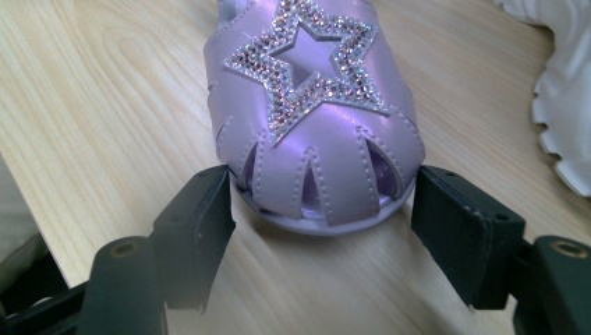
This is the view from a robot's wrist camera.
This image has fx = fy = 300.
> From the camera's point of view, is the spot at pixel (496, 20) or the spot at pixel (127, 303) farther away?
spot at pixel (496, 20)
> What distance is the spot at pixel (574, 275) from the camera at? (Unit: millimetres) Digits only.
52
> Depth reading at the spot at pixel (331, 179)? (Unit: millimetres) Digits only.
72
